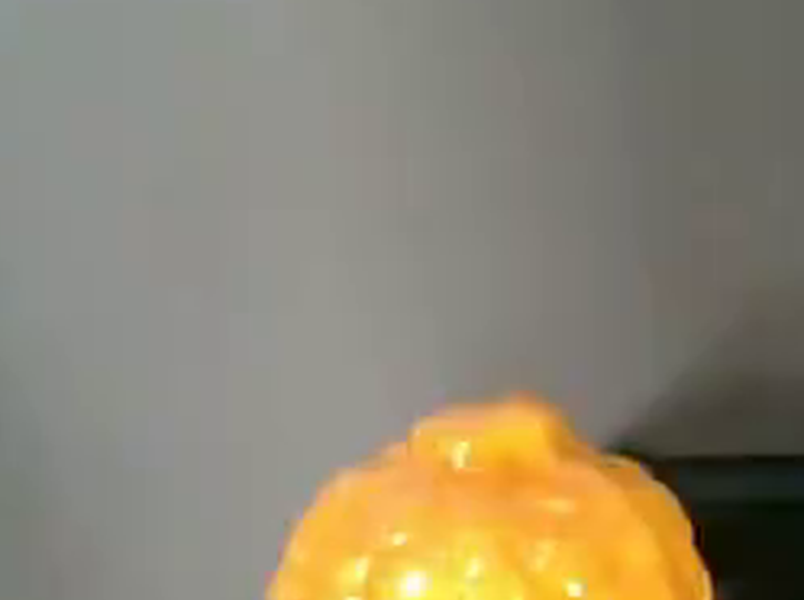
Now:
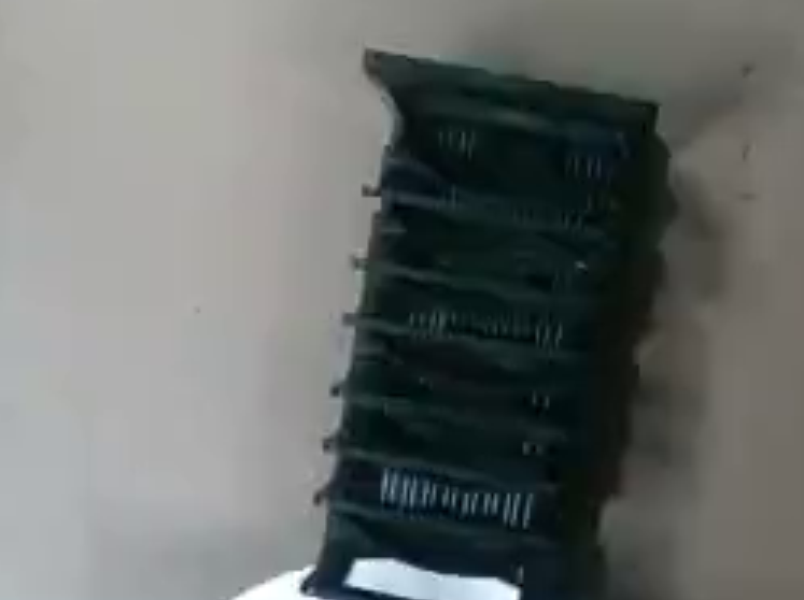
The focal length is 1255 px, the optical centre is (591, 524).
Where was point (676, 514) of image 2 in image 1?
out of view
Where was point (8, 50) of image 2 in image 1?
[73, 496]
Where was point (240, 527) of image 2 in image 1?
out of view
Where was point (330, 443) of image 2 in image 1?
out of view
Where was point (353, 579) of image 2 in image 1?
out of view
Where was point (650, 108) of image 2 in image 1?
out of view
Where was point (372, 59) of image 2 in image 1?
hidden
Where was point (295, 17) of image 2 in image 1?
[447, 382]
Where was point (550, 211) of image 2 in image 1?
out of view
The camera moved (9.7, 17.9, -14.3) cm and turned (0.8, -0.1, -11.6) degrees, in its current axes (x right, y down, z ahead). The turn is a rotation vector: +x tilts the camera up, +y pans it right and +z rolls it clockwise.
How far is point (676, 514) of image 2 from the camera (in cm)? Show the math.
Match in image 1: out of view, so can't triangulate
Estimated depth: about 59.3 cm
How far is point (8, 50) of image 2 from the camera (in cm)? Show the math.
Match in image 1: (73, 496)
Lens distortion: small
Without the rotation = (73, 496) rotated by (-0.8, 0.1, 11.6) degrees = (90, 410)
Shift in y = 410 - 50 = 360 px
Pixels from centre = 410 - 524 = -114 px
Depth = (focal length * move down - pixels from centre * move ahead) / shift = (1255 * 17.9 - (-114) * (-14.3)) / 360 = (22464.5 - 1630.2) / 360 = 20834.3 / 360 = 57.9 cm
